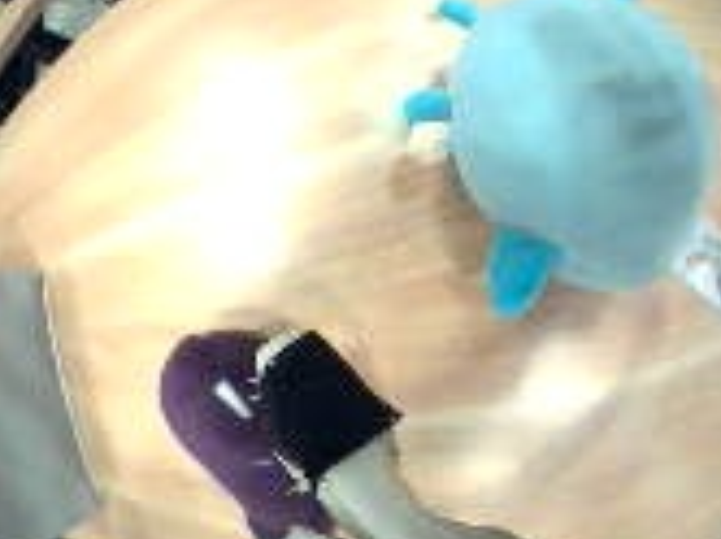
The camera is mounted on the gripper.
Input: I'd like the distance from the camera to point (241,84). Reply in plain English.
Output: Roughly 19.6 centimeters from the viewpoint.
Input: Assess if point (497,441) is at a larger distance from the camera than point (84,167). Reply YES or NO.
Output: NO
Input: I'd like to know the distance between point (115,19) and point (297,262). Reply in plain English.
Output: I get 33.1 centimeters.
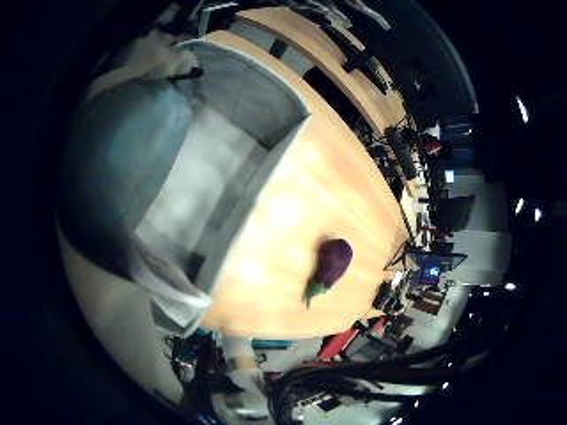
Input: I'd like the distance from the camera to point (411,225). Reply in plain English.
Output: Roughly 90.1 centimeters from the viewpoint.
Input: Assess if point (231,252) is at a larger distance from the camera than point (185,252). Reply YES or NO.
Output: NO
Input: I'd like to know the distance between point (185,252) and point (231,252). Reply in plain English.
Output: I get 18.3 centimeters.
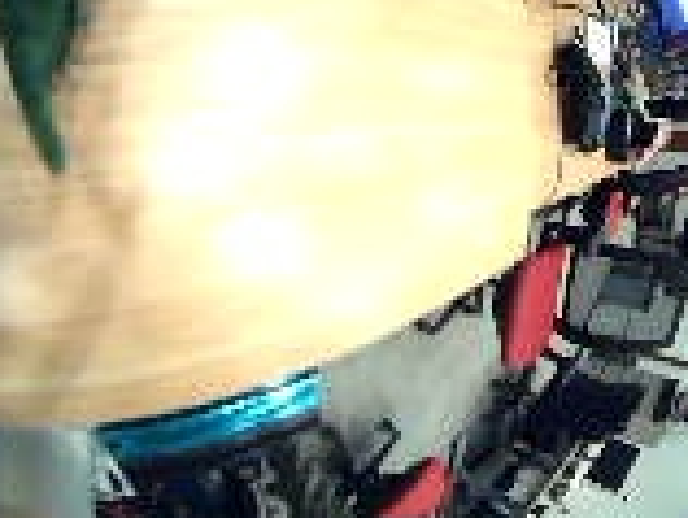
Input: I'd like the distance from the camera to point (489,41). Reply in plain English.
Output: Roughly 26.9 centimeters from the viewpoint.
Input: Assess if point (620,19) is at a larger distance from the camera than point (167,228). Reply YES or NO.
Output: YES
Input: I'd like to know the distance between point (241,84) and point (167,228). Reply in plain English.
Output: I get 9.2 centimeters.
